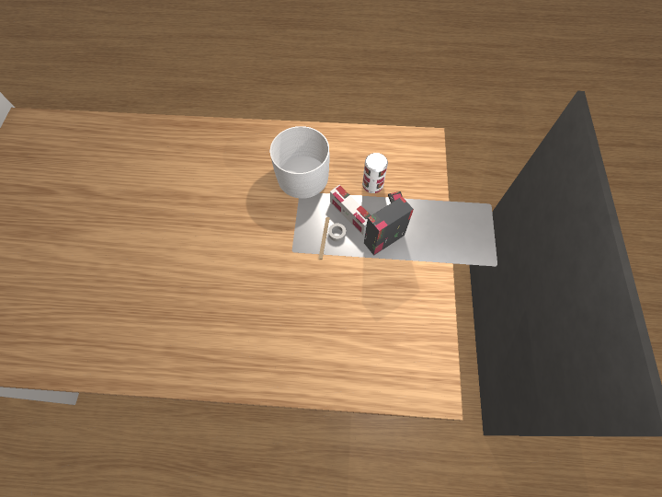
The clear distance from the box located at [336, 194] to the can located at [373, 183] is 7.2 centimeters.
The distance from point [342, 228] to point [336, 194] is 10.1 centimeters.
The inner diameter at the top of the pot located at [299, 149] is 16.4 centimeters.
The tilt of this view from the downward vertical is 25°.
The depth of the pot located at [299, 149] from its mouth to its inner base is 13.2 centimeters.
